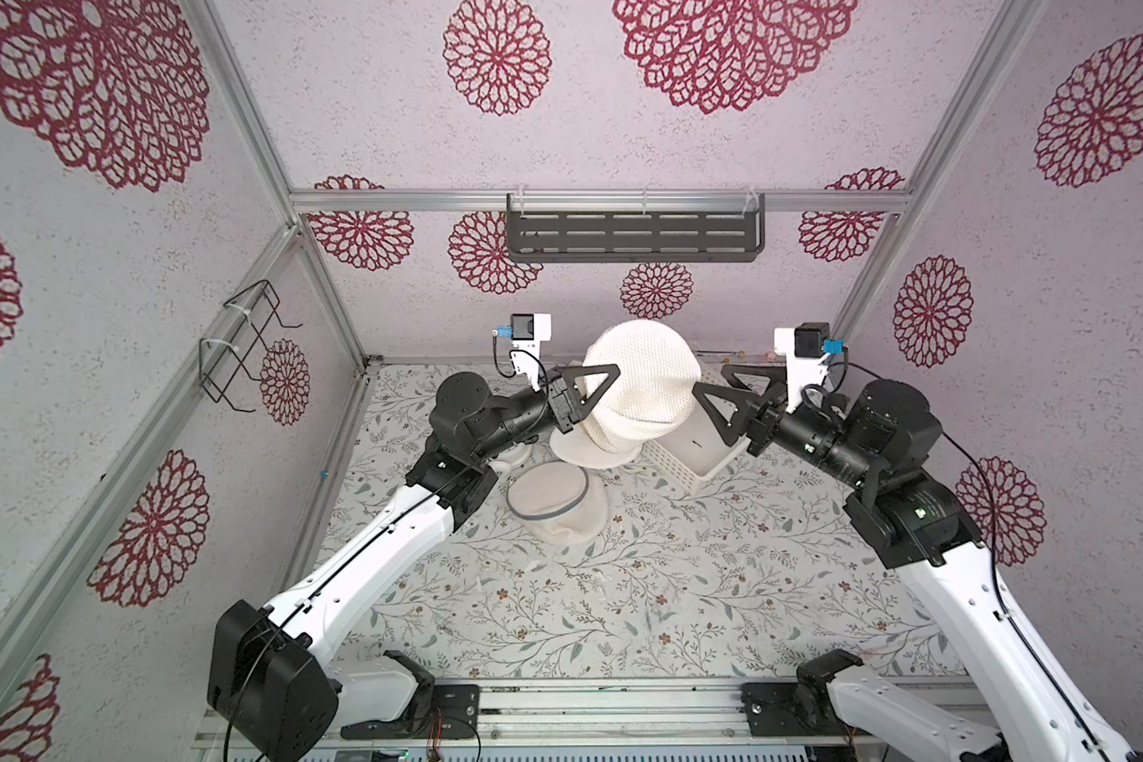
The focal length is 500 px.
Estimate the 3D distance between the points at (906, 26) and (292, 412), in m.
1.256
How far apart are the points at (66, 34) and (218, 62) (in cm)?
23.5
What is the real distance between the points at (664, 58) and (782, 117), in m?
0.235
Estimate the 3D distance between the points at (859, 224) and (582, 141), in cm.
60.0
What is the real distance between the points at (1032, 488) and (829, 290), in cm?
57.0
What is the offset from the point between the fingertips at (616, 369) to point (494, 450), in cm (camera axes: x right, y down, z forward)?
-14.8, 9.8, -4.0
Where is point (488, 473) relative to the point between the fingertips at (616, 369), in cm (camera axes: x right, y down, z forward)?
-15.0, 12.2, -6.4
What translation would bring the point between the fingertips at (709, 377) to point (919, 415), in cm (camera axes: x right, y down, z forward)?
14.0, 4.3, -16.7
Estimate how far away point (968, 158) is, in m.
0.853
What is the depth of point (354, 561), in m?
0.461
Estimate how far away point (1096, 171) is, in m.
0.638
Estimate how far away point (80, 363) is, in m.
0.563
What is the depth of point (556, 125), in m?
0.868
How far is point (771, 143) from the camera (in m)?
0.896
